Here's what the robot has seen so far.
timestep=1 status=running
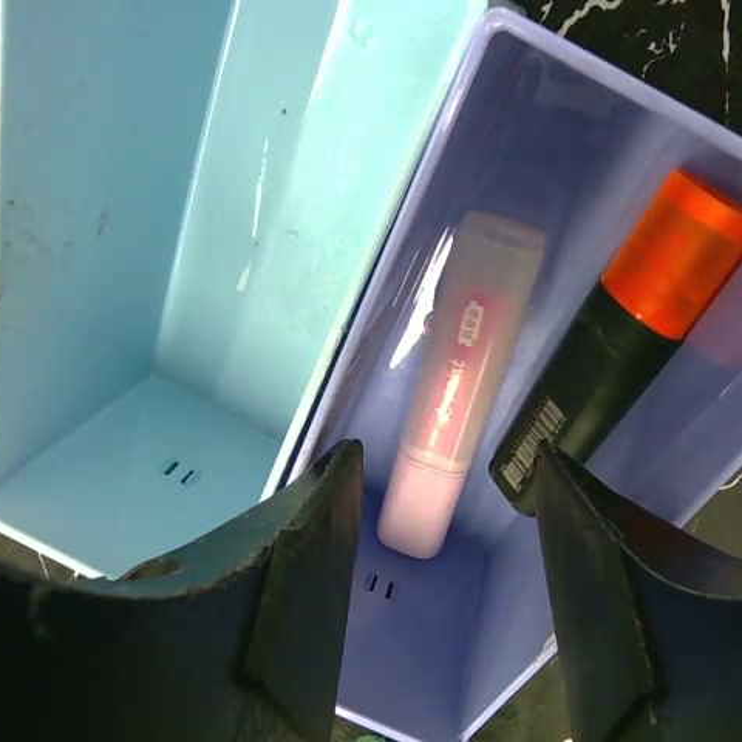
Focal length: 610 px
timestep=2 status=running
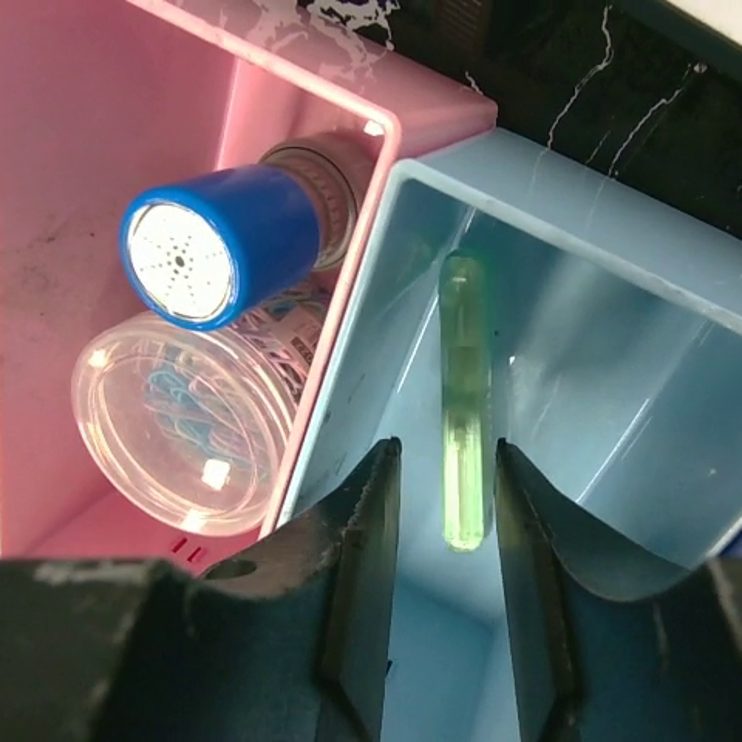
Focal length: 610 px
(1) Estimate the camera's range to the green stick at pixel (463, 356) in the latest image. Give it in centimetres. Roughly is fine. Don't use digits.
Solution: Sixteen centimetres
